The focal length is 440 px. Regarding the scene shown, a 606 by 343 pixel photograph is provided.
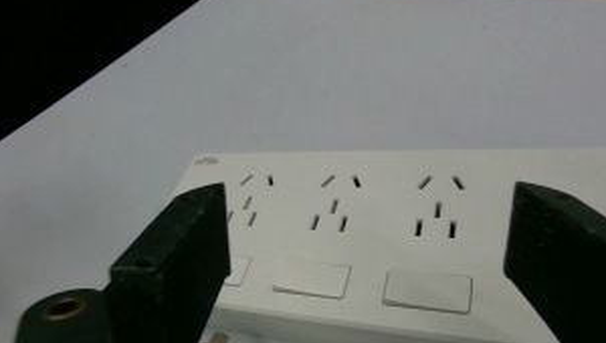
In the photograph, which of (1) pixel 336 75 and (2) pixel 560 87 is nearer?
(2) pixel 560 87

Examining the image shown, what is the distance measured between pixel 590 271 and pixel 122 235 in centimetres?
24.5

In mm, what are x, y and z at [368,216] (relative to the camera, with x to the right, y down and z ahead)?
(27, 19, 178)

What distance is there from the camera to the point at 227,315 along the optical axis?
0.177m

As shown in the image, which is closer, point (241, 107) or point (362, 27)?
point (241, 107)

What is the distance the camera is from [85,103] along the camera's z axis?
40.1 centimetres

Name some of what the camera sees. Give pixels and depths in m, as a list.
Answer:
- strip (425, 243): 0.161 m

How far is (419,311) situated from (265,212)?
8.4cm

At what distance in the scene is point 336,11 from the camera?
37.0 cm

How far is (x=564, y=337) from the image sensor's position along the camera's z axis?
79mm

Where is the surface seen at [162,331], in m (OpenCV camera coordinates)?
(-0.022, 0.025, 0.069)

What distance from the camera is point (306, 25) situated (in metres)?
0.370

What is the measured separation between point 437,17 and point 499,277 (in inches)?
9.02

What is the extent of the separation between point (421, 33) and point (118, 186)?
232mm

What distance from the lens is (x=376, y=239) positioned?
170 millimetres

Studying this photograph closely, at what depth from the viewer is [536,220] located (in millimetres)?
87

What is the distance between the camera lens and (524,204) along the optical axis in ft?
0.301
